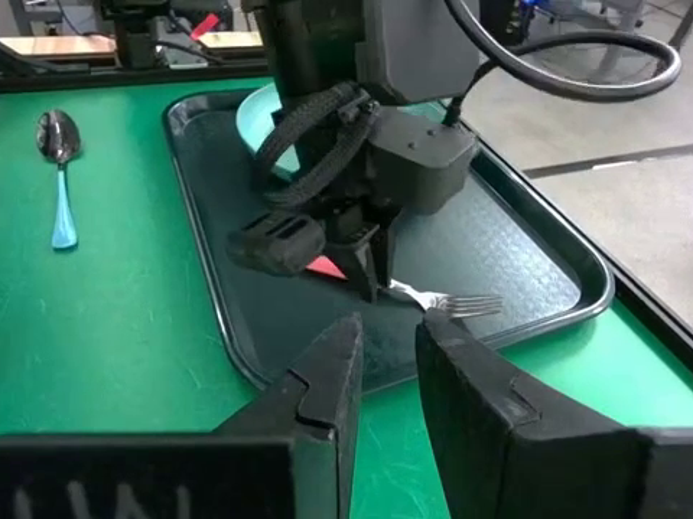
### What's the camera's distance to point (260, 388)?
Approximately 31.0 cm.

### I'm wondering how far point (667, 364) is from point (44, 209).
The distance is about 56.9 cm.

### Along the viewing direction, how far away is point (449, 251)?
The depth is 45.0 cm.

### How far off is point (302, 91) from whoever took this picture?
Roughly 24.7 cm.

